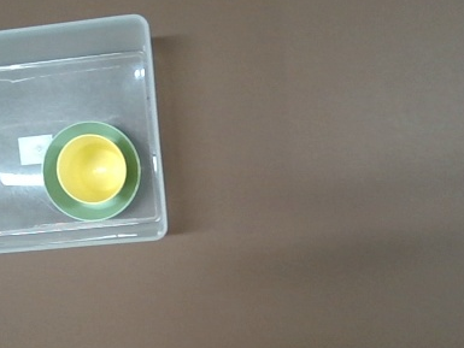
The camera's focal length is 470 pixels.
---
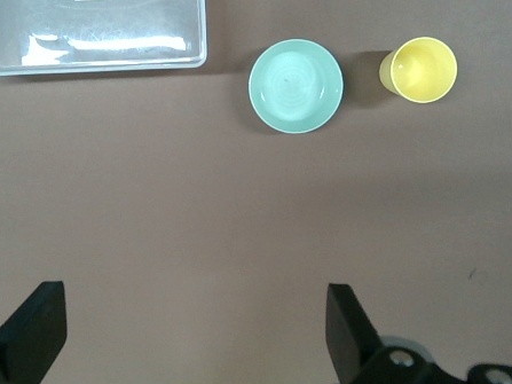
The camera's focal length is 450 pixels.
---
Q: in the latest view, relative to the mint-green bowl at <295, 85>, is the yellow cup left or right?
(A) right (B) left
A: A
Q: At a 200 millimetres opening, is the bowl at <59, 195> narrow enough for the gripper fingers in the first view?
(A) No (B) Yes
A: B
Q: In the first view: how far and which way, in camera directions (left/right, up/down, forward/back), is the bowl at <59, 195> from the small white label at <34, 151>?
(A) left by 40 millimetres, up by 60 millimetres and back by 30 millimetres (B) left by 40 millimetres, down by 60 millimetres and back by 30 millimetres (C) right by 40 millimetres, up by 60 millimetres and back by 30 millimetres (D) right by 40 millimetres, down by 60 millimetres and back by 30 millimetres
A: D
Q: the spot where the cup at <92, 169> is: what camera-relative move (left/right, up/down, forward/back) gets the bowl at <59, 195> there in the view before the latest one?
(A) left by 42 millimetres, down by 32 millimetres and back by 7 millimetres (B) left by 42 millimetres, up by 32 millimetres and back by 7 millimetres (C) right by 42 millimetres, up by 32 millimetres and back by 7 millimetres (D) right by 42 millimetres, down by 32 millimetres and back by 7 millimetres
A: C
